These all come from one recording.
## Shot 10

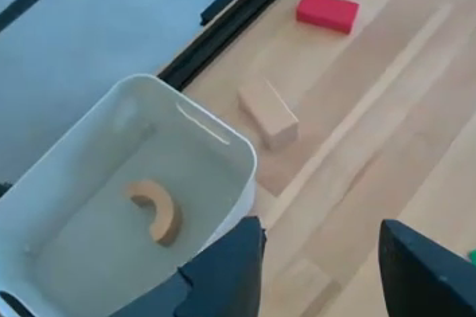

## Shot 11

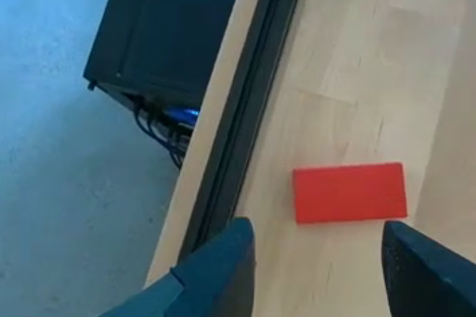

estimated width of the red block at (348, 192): 3.0 centimeters
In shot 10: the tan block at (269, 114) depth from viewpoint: 39.6 centimeters
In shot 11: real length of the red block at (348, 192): 6.1 centimeters
